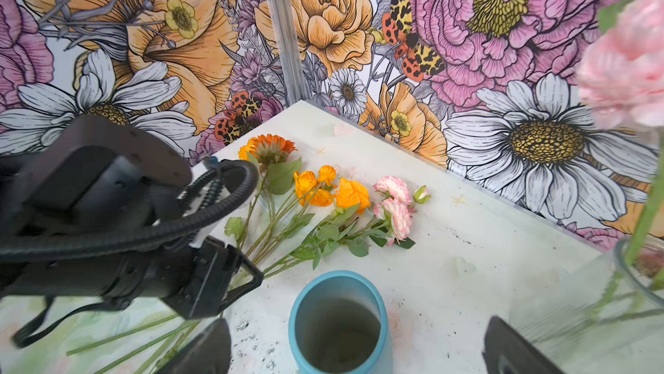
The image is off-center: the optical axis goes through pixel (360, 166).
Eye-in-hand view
What is the position of the vase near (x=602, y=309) relative to the gripper's fingertip point, as x, y, z in meters with camera axes x forward, y left, z up?
Answer: (0.159, -0.244, -0.064)
Compute the offset of the pink flower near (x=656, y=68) from the fingertips (where they meet when closed) in the camera frame, x forward, y left, z up, in meters.
Answer: (0.029, -0.144, 0.103)
